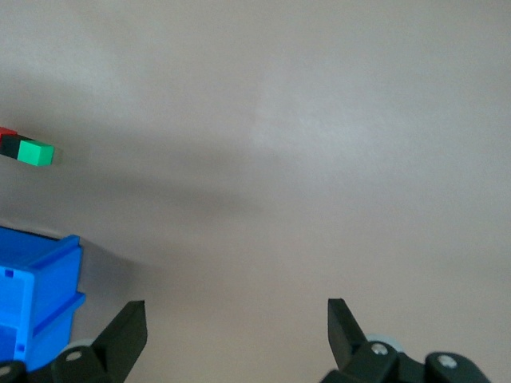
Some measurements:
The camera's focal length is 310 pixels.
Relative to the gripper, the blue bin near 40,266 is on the left.
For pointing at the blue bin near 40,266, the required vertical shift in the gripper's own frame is down.
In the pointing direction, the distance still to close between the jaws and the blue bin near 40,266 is 30cm.
